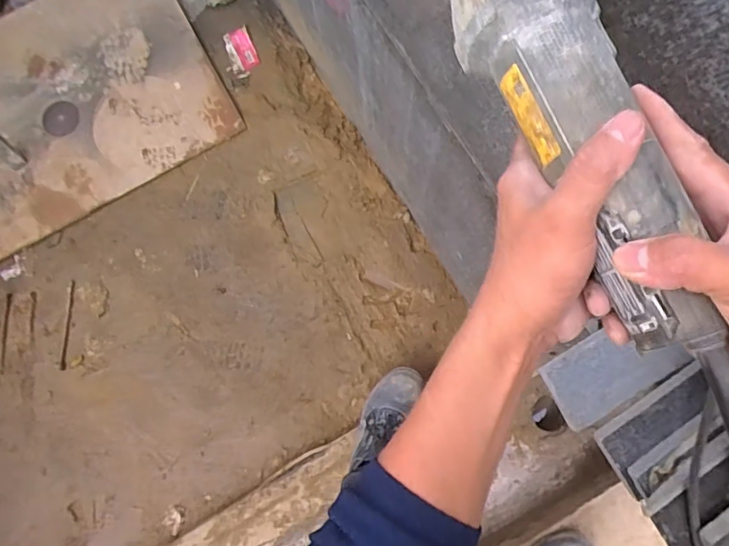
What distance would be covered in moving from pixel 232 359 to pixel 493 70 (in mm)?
1120

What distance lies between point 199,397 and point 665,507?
1.003m

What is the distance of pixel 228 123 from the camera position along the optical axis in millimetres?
1398

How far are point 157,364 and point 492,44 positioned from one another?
3.999ft

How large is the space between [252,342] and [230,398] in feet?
0.476

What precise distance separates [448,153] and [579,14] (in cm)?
53.3

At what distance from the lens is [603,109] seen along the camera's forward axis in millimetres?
260

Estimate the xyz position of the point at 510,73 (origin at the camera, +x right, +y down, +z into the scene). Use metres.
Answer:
(0.079, -0.108, 0.287)

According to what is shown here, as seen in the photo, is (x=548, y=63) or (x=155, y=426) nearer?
(x=548, y=63)

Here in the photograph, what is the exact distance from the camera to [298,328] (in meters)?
1.307

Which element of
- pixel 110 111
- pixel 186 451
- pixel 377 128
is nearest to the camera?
pixel 377 128

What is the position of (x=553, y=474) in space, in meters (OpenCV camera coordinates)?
(0.494, 0.525, 1.383)

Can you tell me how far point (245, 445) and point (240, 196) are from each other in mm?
620

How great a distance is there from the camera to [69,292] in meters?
1.372

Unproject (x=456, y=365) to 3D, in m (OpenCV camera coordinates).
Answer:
(0.049, 0.050, 0.283)

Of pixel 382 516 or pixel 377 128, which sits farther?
pixel 377 128

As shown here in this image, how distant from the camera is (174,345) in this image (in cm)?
130.7

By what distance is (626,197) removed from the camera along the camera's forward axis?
253mm

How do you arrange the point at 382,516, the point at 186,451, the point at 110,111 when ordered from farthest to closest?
the point at 110,111, the point at 186,451, the point at 382,516

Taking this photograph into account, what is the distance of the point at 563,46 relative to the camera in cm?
26.8

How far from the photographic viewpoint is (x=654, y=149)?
0.254 metres

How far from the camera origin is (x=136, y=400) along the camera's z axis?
1275 millimetres

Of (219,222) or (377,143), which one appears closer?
(377,143)
